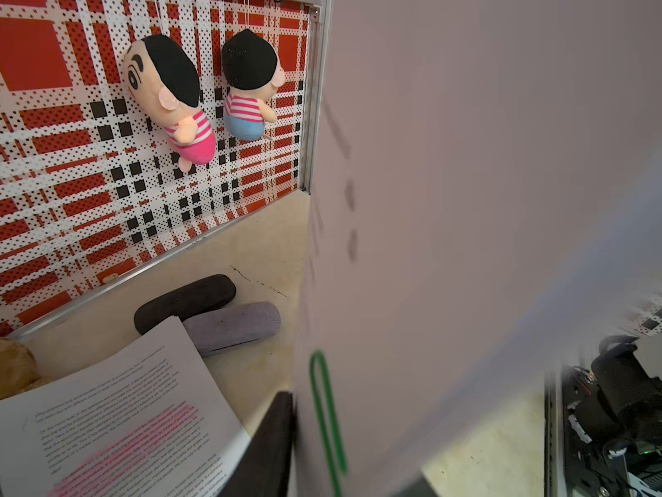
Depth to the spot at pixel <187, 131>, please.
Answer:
426 mm
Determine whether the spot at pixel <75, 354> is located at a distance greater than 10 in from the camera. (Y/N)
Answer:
Y
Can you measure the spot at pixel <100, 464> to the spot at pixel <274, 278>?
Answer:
348 mm
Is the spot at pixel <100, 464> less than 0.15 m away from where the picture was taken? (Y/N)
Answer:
N
